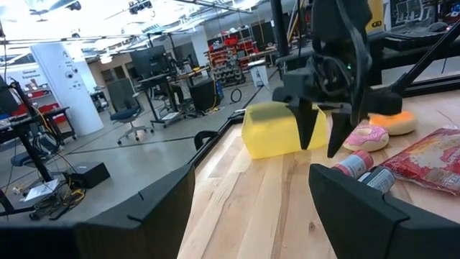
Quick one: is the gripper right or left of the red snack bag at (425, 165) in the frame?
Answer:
Left.
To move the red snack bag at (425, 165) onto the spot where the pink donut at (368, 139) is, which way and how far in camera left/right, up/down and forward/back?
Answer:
1.1 inches to the left, 1.4 inches up and 3.8 inches forward.
